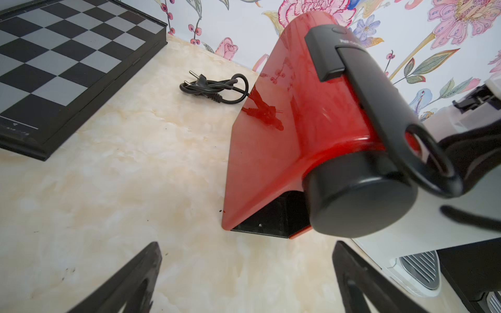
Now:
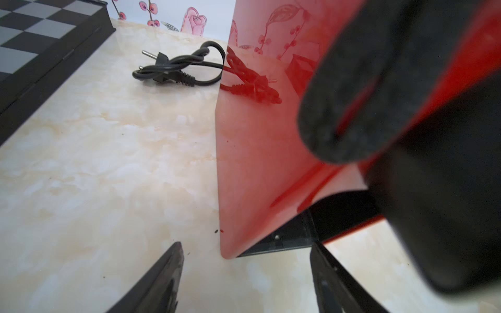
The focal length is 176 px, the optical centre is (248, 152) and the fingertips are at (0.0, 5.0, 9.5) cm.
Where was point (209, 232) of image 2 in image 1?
[216, 210]
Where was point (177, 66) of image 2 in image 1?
[214, 90]
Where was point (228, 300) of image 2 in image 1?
[221, 255]
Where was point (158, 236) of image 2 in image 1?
[182, 204]
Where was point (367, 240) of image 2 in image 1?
[322, 244]
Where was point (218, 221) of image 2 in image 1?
[223, 205]
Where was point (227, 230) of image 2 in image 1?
[227, 212]
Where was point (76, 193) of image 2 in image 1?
[134, 163]
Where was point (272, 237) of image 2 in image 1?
[257, 224]
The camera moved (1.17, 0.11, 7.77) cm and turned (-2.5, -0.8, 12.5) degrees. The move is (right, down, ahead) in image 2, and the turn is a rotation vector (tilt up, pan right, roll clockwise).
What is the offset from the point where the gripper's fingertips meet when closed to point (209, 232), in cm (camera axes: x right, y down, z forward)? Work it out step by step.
In image 1: (216, 210)
Lens distortion: small
Without the rotation = (216, 210) rotated by (2.5, 0.8, -12.5) degrees = (231, 207)
Shift in y = 207 - 232 = -25 px
Pixels from centre = 207 - 152 = 55 px
Depth = (focal length * move down - pixels from centre * move ahead) / shift = (176 * 0.11 - 55 * 7.77) / (-25) = (19.36 - 427.35) / (-25) = -407.99 / (-25) = 16.3 cm
Right of the camera ~ -3.6 cm
Down from the camera ~ 6.9 cm
From the fingertips = (right, down, depth) - fingertips = (-3.6, 6.9, 16.3) - (0.0, 5.0, 9.5) = (-3.6, 1.9, 6.8) cm
Between the fingers? no
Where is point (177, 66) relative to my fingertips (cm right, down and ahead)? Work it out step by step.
In image 1: (214, 90)
Lens distortion: small
Without the rotation = (214, 90) rotated by (2.5, 0.8, -12.5) degrees = (202, 90)
Shift in x = 202 - 177 = 25 px
Pixels from centre = 202 - 248 = -46 px
Depth = (focal length * move right - pixels from centre * move ahead) / shift = (176 * 1.17 - (-46) * 7.77) / 25 = (205.92 - (-357.42)) / 25 = 563.34 / 25 = 22.5 cm
Right of the camera ~ -9.0 cm
Down from the camera ~ -10.3 cm
From the fingertips = (right, down, depth) - fingertips = (-9.0, -10.3, 22.5) - (0.0, 5.0, 9.5) = (-9.0, -15.3, 13.0) cm
Between the fingers? no
